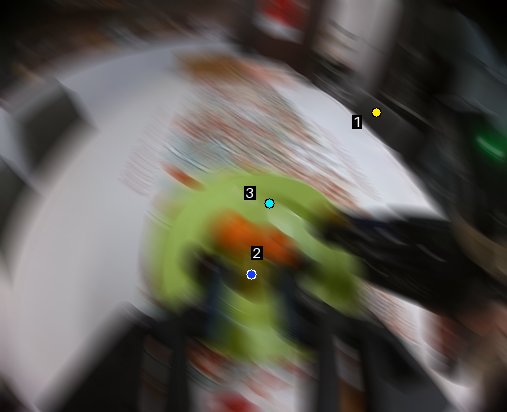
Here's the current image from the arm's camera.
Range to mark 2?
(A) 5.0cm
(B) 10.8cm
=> B
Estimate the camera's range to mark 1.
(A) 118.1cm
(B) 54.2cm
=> B
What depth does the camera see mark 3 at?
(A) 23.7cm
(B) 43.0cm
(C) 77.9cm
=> A
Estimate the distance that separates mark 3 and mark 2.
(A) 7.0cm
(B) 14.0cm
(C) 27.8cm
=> B
